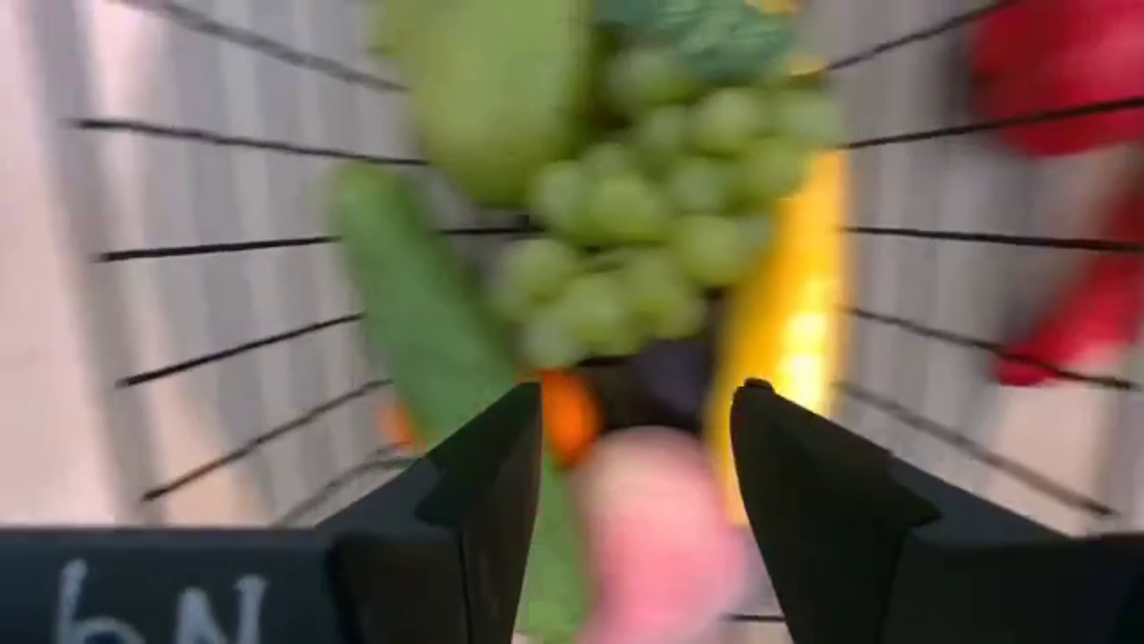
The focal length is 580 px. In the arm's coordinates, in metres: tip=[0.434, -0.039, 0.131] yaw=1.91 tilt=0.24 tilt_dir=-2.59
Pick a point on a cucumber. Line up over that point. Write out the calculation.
Cucumber: pixel (438, 346)
Spot straight below the gripper: (621, 362)
Offset right in the picture: about -0.057 m
Offset up in the picture: about 0.001 m
Picture right, in the arm's axes = (cos(yaw), sin(yaw)) = (cos(1.91), sin(1.91)) = (-0.333, 0.943)
Picture up, in the arm's axes = (-sin(yaw), cos(yaw)) = (-0.943, -0.333)
Move = offset right * picture right + offset up * picture up = -0.057 * (-0.333, 0.943) + 0.001 * (-0.943, -0.333) = (0.018, -0.054) m
Goal = tip + move = (0.434, -0.039) + (0.018, -0.054) = (0.452, -0.093) m
Length of the move = sqrt(0.018^2 + (-0.054)^2) = 0.057 m
Lined up before moving (within 0.02 m)? 0.057 >= 0.02, so no
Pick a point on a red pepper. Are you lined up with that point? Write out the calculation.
Red pepper: pixel (1091, 322)
Spot straight below the gripper: (621, 362)
Offset right in the picture: about 0.187 m
Offset up in the picture: about 0.004 m
Picture right, in the arm's axes = (cos(yaw), sin(yaw)) = (cos(1.91), sin(1.91)) = (-0.333, 0.943)
Picture up, in the arm's axes = (-sin(yaw), cos(yaw)) = (-0.943, -0.333)
Move = offset right * picture right + offset up * picture up = 0.187 * (-0.333, 0.943) + 0.004 * (-0.943, -0.333) = (-0.066, 0.175) m
Goal = tip + move = (0.434, -0.039) + (-0.066, 0.175) = (0.368, 0.136) m
Length of the move = sqrt((-0.066)^2 + 0.175^2) = 0.187 m
Lined up (within 0.02 m)? 0.187 >= 0.02, so no
